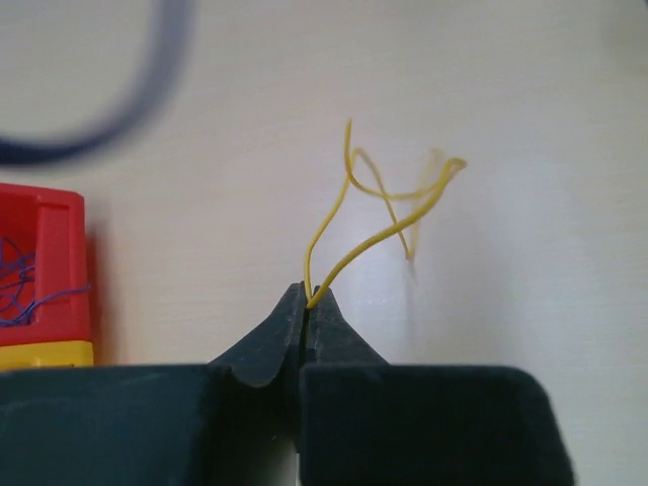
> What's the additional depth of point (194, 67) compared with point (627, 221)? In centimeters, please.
15.0 centimeters
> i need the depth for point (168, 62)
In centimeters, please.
38.2 centimeters
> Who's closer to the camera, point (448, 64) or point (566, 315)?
Point (566, 315)
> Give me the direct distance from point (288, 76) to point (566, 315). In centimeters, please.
27.1 centimeters
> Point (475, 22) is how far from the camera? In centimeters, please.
30.2 centimeters
